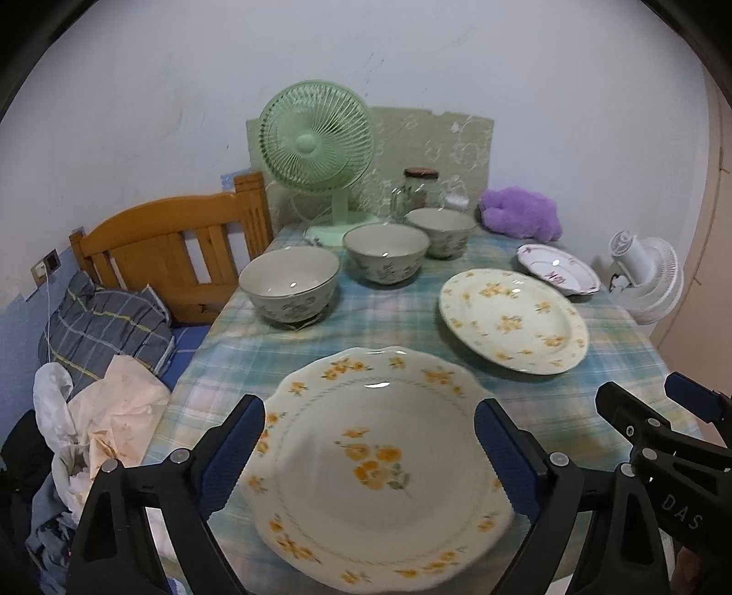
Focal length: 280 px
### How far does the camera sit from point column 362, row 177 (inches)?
24.3 inches

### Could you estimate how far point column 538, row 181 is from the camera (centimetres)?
57.8 centimetres

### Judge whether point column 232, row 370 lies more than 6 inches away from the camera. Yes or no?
yes

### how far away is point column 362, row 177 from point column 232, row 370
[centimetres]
53.3 centimetres

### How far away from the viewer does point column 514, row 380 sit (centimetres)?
27.5 centimetres

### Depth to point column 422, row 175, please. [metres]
0.487 metres

